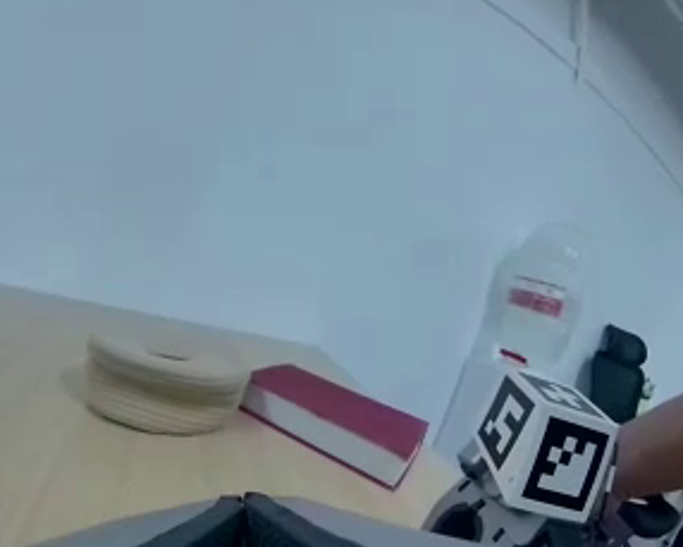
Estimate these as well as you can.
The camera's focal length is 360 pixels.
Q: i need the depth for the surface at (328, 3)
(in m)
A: 0.999
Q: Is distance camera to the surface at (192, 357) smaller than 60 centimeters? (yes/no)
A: yes
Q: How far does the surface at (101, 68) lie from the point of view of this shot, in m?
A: 0.755
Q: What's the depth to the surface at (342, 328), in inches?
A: 44.5
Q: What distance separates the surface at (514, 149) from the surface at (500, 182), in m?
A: 0.151
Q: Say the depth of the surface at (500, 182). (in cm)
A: 132.3
